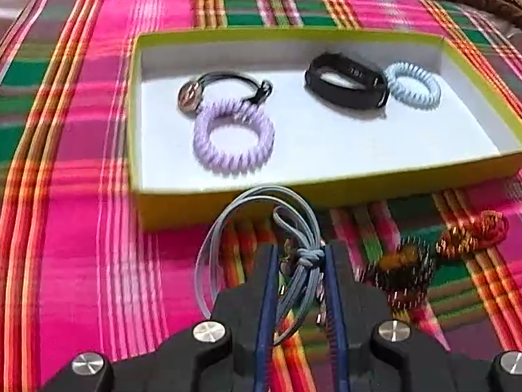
Input: Which way does the black wristband slide in the picture if it's pulled toward the round charm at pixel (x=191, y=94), right or left?
Output: left
Input: Between the black wristband and the round charm, which would max() with key set to pixel x return, the round charm or the black wristband?
Output: the black wristband
